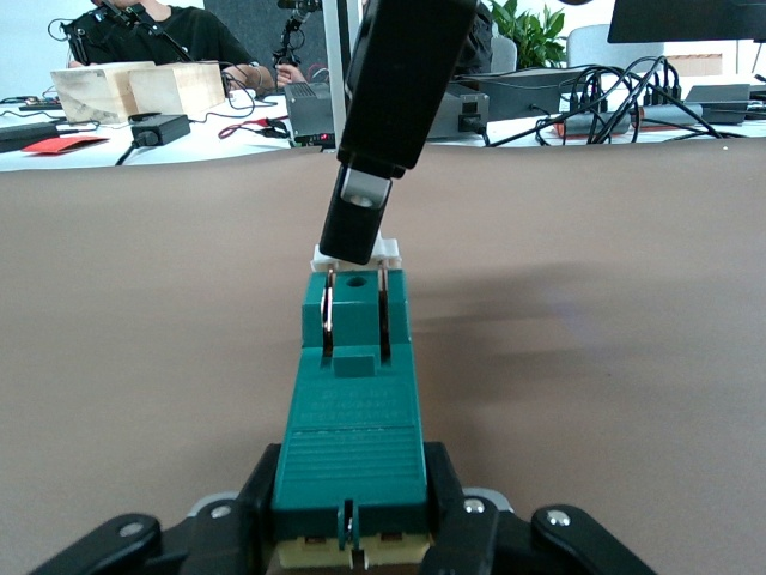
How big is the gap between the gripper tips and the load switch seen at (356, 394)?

3.2 centimeters

